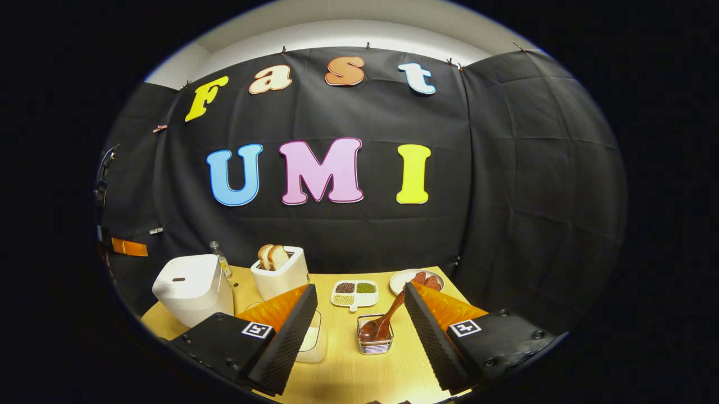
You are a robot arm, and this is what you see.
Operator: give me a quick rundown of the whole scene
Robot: Fisheye view of a light wooden table with a white toaster holding bread, a white box-like item, a sectioned dish, a plate of reddish-brown items and a clear container with a brown spoon. Two black and orange gripper fingers reach in from the bottom. Behind the table is a black curtain with colorful letters reading "Fast UMI".
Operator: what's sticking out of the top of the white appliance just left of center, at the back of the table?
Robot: Slices of bread
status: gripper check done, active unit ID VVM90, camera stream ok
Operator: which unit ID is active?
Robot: VVM90
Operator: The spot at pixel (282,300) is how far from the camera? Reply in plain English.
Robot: The image puts the spot at pixel (282,300) at a depth of 10.6 centimeters.
